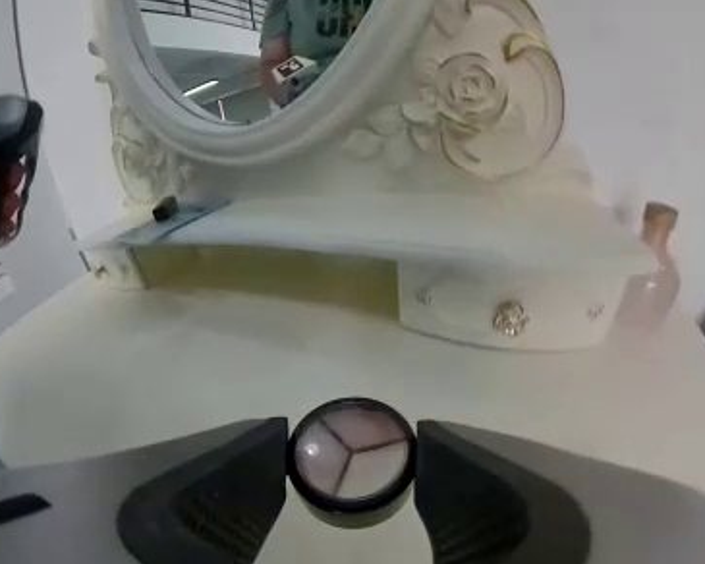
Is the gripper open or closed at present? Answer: The gripper is closed around an object.
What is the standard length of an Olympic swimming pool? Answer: An Olympic swimming pool is 50 metres long.
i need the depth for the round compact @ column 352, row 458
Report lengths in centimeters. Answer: 9 cm or so.
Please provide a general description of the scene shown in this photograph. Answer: The photograph shows a white dressing table with a raised shelf, an oval mirror and carved rose decoration. A round item with three pale pinkish sections is seen between the gripper's dark fingertips, and a pinkish-brown vase-like object stands to the right. Part of a person in a printed shirt is reflected in the mirror.
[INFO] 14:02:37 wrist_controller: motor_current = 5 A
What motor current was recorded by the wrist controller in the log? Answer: 5 A
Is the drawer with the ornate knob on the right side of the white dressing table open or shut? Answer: The drawer on the right is shut.
